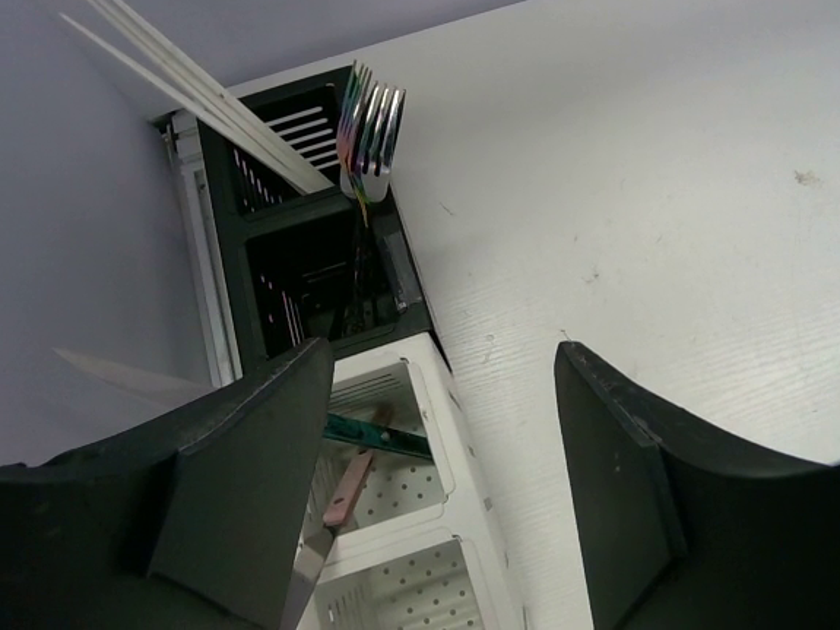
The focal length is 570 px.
Question: How wide is the iridescent fork seen at <373, 133> where the fingers would close on it?
(A) 7 cm (B) 3 cm (C) 5 cm (D) 10 cm
Answer: (B) 3 cm

Question: Can you estimate how long the iridescent fork seen at <373, 133> is?
(A) 6 cm (B) 11 cm
Answer: (A) 6 cm

Question: Camera distance of the white caddy seen at <438, 513>?
(A) 7 cm (B) 14 cm (C) 28 cm
Answer: (C) 28 cm

Question: Say which is more distant from the camera: the black caddy seen at <314, 272> or the iridescent fork seen at <373, 133>.
(A) the black caddy (B) the iridescent fork
Answer: (A) the black caddy

